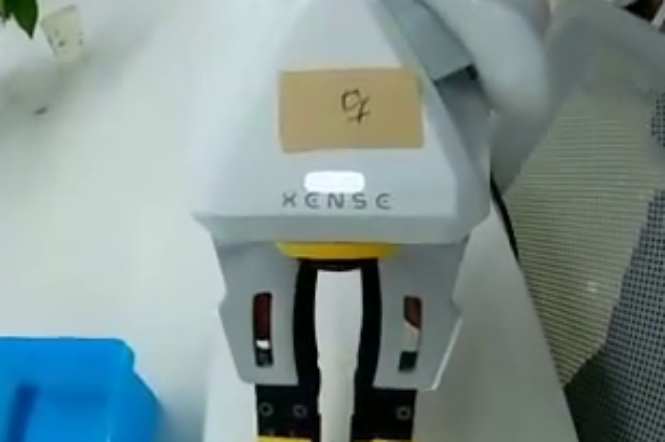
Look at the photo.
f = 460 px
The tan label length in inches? 1.0 inches
